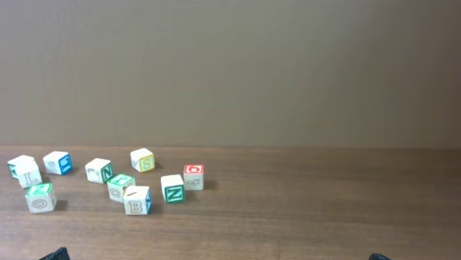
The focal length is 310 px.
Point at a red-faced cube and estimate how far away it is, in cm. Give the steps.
Pixel: (194, 170)
Edge pixels: (193, 165), (193, 189)
Size in pixels = 189 − 165 = 24 px
True size ≈ 3.8 cm
Distance = focal length × true size ÷ size in pixels = 310 × 3.8 ÷ 24 = 49.1 cm
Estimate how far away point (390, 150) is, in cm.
61.4
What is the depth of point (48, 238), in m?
0.382
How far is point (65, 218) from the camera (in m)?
0.420
